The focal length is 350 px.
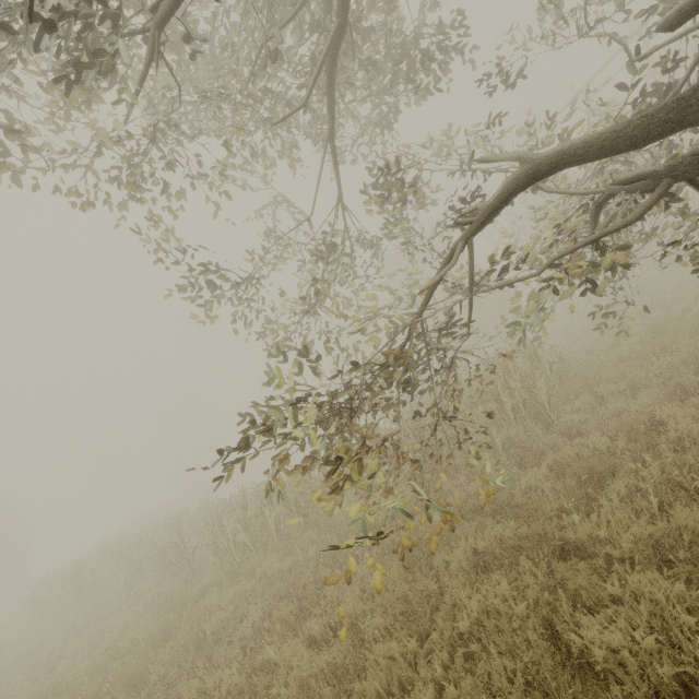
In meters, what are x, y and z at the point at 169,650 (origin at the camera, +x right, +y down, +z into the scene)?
(-3.19, 5.35, 6.21)

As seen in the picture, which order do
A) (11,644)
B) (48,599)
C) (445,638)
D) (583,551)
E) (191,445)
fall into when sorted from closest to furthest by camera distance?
(445,638), (583,551), (11,644), (48,599), (191,445)

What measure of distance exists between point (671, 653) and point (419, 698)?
6.79ft

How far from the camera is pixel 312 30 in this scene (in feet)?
18.7

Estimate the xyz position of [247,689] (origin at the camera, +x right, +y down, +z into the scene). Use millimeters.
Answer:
(-1342, 4472, 4594)

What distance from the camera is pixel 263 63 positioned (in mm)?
4445

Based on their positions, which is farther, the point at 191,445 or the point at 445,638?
the point at 191,445

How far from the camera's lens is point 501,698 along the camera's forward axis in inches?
115

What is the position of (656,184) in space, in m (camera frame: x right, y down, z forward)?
(2.75, -1.48, 3.12)

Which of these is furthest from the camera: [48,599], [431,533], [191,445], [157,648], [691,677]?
[191,445]

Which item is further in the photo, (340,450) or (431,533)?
(431,533)

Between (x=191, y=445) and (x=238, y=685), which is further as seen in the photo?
(x=191, y=445)

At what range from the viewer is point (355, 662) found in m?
3.94

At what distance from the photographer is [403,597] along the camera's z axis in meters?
4.27

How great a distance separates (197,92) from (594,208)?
210 inches

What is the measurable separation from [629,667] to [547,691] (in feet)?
2.17

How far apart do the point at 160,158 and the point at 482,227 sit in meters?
4.13

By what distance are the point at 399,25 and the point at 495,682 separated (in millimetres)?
9283

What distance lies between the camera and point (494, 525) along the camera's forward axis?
189 inches

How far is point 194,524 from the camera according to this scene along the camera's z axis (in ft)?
46.5
